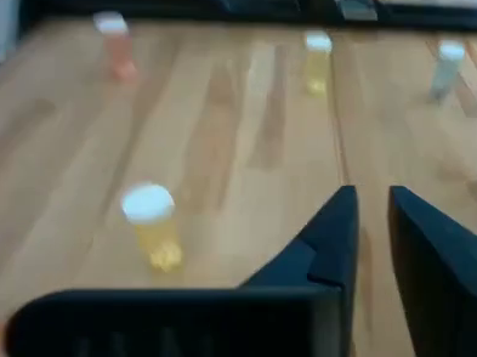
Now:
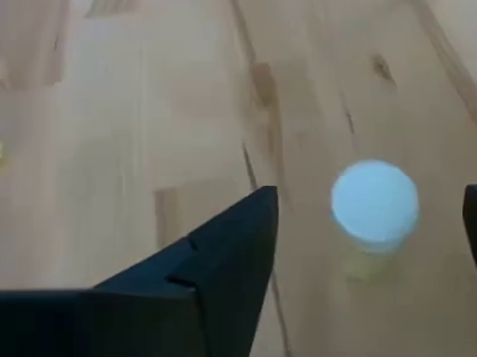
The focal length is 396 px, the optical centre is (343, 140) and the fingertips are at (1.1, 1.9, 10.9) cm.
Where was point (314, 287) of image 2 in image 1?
out of view
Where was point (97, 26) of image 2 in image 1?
[253, 175]
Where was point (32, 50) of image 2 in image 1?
[208, 184]
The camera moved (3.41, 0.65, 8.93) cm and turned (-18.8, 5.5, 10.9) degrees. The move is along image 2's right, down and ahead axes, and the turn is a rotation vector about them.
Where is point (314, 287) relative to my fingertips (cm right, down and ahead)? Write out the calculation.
Match in image 1: out of view, so can't triangulate
Estimated depth ≈ 16.3 cm
Right of the camera = (x - centre x) · depth / focal length = (314 - 343) · 16.3 / 396 = -1.2 cm
Down from the camera = (y - centre y) · depth / focal length = (287 - 140) · 16.3 / 396 = 6.1 cm
From the fingertips = (right, down, depth) - fingertips = (-1.2, 6.1, 16.3) - (1.1, 1.9, 10.9) = (-2.3, 4.2, 5.4) cm
Between the fingers? no
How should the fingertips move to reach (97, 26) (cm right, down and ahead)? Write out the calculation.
Match in image 1: (253, 175)
Lens distortion: small
Without the rotation = (253, 175) rotated by (18.8, -5.5, -10.9) degrees = (206, 64)
Disparity in x = 206 - 97 = 109 px
Pixels from centre = 206 - 343 = -137 px
Depth = (focal length · move right - pixels from centre · move ahead) / disparity = (396 · 3.41 - (-137) · 8.93) / 109 = (1350.36 - (-1223.41)) / 109 = 2573.77 / 109 = 23.6 cm
Right of the camera ≈ -14.8 cm
Down from the camera ≈ -6.9 cm
From the fingertips = (right, down, depth) - fingertips = (-14.8, -6.9, 23.6) - (1.1, 1.9, 10.9) = (-15.9, -8.8, 12.7) cm
Between the fingers? no
